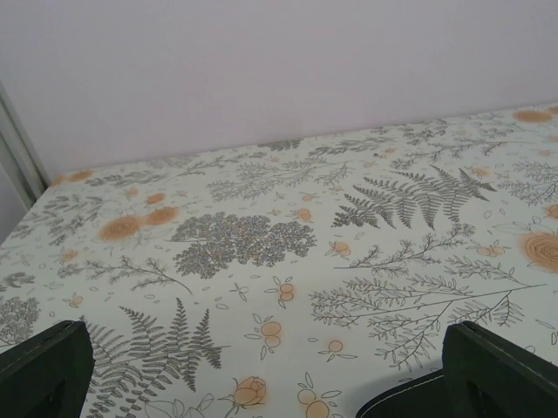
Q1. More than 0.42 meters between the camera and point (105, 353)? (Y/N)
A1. N

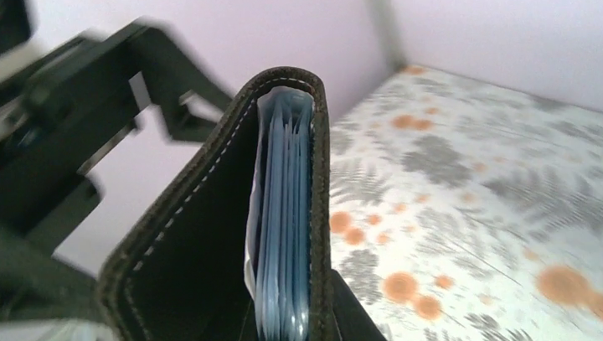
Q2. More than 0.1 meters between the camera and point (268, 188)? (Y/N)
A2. N

